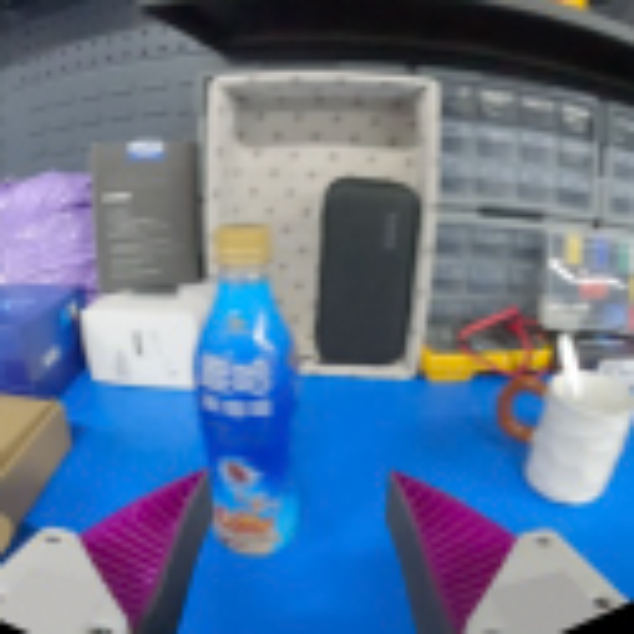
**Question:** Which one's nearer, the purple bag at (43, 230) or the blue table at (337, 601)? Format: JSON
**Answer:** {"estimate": "blue table"}

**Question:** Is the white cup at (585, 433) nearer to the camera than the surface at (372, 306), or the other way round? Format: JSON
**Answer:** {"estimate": "white cup at (585, 433)"}

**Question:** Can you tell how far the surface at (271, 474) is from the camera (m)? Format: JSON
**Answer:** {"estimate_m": 0.250}

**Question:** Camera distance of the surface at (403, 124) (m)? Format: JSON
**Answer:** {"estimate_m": 0.497}

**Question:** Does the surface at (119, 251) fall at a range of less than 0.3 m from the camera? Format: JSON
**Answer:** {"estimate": false}

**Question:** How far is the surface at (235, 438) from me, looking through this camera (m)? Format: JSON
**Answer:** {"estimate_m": 0.234}

